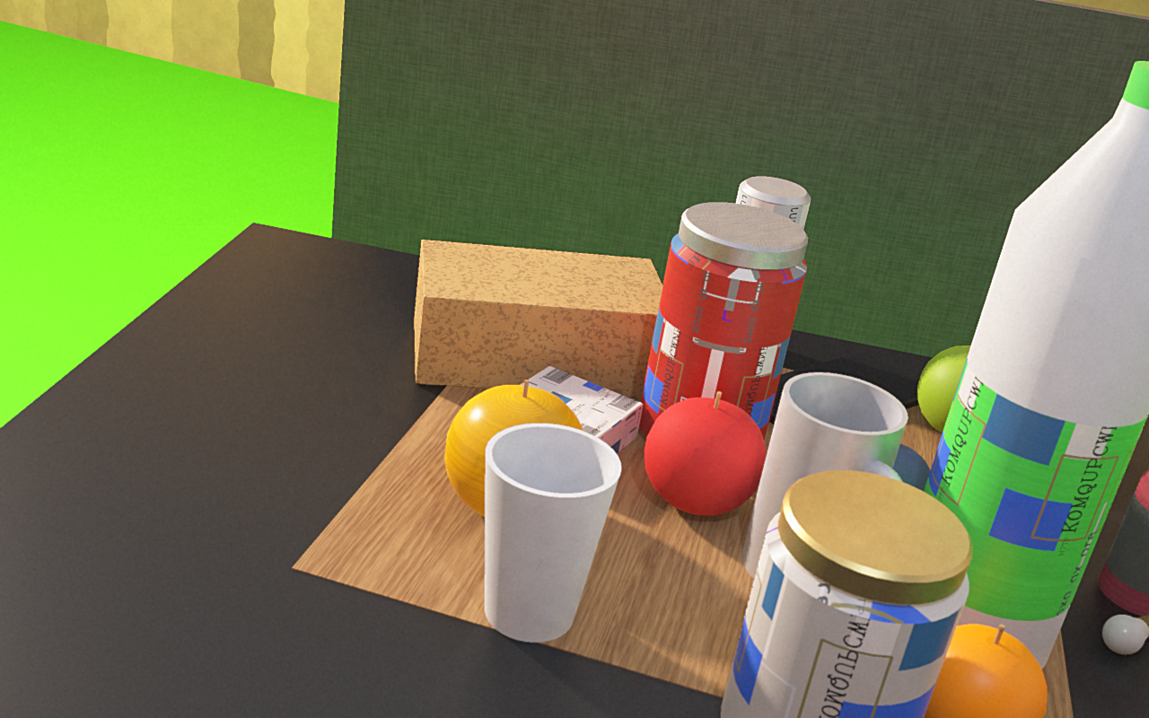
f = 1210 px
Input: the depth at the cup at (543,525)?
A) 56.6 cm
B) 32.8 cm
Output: A
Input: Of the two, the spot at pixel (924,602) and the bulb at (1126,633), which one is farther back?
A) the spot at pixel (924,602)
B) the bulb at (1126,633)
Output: B
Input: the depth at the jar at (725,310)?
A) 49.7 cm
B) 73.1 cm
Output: B
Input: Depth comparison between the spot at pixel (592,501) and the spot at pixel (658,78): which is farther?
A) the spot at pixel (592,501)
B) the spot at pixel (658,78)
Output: B
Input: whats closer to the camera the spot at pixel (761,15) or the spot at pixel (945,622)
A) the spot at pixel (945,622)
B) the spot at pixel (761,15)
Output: A
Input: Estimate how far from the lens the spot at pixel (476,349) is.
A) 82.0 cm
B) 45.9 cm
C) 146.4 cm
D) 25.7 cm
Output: A
